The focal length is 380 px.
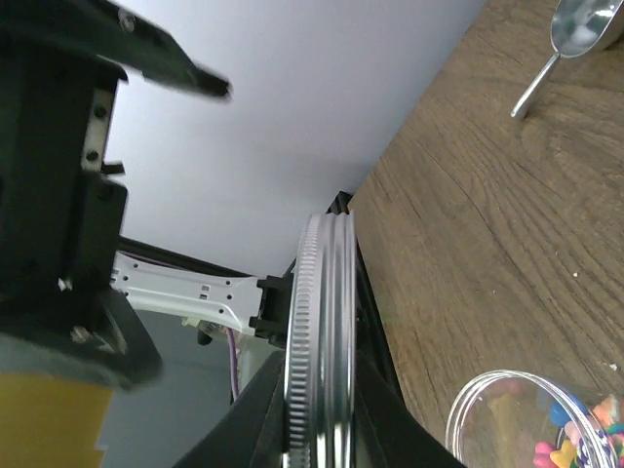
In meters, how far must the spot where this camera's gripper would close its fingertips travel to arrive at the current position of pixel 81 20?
0.114

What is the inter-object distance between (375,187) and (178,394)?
2966mm

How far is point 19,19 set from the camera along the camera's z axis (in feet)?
0.349

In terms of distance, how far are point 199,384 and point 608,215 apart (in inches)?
127.72

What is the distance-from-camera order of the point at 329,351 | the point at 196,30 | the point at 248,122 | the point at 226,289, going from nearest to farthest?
the point at 329,351 → the point at 226,289 → the point at 196,30 → the point at 248,122

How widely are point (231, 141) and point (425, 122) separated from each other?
0.324 metres

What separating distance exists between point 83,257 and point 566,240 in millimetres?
333

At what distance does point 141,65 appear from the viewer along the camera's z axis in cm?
10.3

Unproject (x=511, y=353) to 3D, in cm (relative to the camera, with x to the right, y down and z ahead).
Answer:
(16.6, 9.9, 31.2)

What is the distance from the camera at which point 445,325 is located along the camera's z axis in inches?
15.30

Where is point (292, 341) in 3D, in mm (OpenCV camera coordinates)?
(-3, 20, 71)

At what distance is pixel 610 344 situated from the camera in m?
0.250

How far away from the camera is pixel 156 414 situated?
2907mm

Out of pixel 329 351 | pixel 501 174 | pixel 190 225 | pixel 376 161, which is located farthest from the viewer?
pixel 190 225

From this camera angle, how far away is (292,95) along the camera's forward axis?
2.037 feet

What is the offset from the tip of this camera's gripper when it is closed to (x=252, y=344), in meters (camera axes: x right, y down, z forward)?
(-0.144, 0.237, 0.836)

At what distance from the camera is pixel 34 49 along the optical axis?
13.2 centimetres

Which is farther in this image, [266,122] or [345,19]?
[266,122]

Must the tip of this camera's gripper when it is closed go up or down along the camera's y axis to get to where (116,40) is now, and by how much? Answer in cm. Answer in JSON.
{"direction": "up", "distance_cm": 8.7}

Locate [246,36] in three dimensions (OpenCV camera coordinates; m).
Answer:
(-0.095, -0.292, 0.559)

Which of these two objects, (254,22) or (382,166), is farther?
(382,166)

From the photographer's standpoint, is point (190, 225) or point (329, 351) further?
point (190, 225)

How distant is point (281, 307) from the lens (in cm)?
45.4

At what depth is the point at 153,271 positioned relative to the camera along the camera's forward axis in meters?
0.448

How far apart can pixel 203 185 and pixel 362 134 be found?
1.008 feet

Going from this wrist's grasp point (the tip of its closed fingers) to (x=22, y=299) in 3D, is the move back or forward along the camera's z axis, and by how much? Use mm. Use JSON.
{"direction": "forward", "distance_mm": 57}

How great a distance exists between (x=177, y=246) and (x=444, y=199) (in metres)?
0.564
